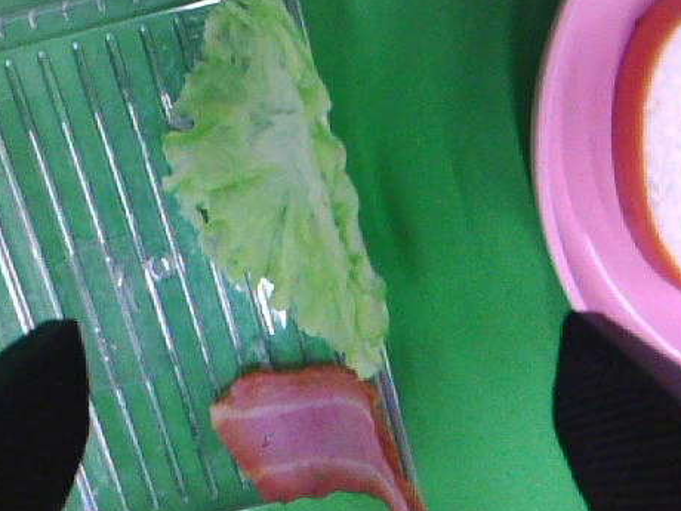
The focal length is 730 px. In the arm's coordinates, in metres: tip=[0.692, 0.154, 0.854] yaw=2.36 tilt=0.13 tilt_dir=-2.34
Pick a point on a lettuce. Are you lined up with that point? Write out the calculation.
Lettuce: at (258, 178)
Going straight down, the gripper lands at: (314, 205)
Gap right in the picture ≈ -0.018 m
Gap up in the picture ≈ 0.004 m
Picture right, in the arm's axes = (cos(yaw), sin(yaw)) = (cos(2.36), sin(2.36)) = (-0.710, 0.704)
Picture up, in the arm's axes = (-sin(yaw), cos(yaw)) = (-0.704, -0.710)
Move = gap right × picture right + gap up × picture up = -0.018 × (-0.710, 0.704) + 0.004 × (-0.704, -0.710) = (0.010, -0.016) m
Goal = tip + move = (0.692, 0.154) + (0.010, -0.016) = (0.702, 0.138) m
Length of the move = √(0.010² + (-0.016)²) = 0.019 m
Lined up (within 0.02 m)? 0.019 < 0.02, so yes
